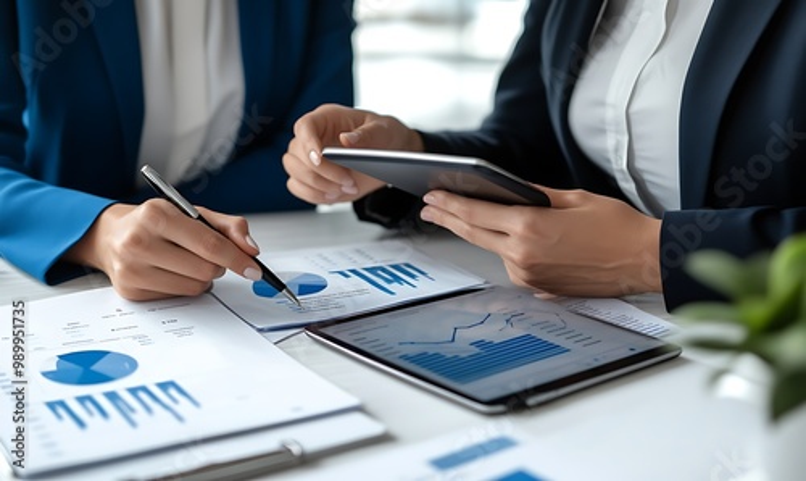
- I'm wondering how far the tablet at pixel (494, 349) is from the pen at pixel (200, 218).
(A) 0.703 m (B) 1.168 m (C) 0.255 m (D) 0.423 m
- C
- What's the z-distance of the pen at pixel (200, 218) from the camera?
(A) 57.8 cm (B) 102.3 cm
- B
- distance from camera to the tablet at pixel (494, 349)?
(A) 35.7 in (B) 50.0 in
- A
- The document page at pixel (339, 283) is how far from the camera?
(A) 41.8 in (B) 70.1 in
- A
